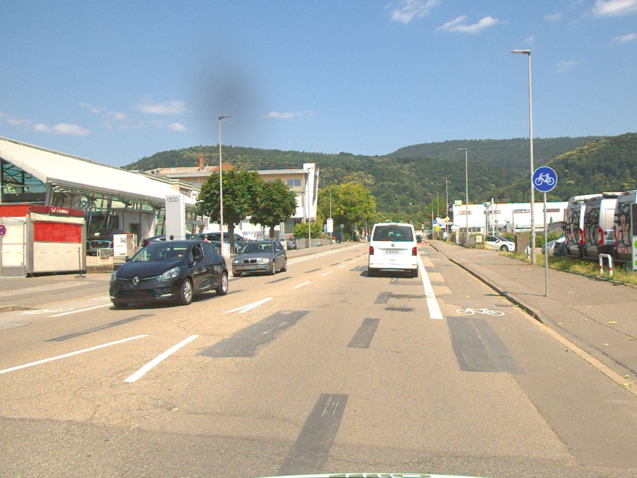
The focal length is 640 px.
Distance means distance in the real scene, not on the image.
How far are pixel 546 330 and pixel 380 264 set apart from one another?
12.5m

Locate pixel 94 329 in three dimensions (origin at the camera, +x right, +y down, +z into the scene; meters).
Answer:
(-3.80, 1.46, 11.09)

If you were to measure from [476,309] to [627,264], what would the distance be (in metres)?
6.34

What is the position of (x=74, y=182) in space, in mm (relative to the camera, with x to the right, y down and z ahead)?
(-15431, -3392, 41387)

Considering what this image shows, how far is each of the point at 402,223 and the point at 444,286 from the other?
403 centimetres

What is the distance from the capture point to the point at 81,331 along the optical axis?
10992mm

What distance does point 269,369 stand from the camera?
24.9ft

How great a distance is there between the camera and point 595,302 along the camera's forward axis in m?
13.8

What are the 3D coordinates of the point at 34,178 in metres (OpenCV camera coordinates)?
(-16.90, -3.43, 39.06)

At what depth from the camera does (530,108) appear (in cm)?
2817

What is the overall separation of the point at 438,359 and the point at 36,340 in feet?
20.5

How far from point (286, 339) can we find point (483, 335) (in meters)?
3.19

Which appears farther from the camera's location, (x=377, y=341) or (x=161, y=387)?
(x=377, y=341)

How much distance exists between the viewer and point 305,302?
49.5 ft

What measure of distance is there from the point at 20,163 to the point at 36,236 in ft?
45.2

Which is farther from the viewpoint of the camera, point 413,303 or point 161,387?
point 413,303

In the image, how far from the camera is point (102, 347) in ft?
29.4

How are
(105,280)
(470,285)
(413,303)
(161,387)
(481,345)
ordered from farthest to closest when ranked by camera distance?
(105,280) → (470,285) → (413,303) → (481,345) → (161,387)

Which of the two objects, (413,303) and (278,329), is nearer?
(278,329)

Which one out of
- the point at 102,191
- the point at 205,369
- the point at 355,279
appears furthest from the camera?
the point at 102,191

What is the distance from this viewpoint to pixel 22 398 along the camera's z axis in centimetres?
620

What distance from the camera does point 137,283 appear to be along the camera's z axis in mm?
14278

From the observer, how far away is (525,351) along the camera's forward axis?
9.06 m
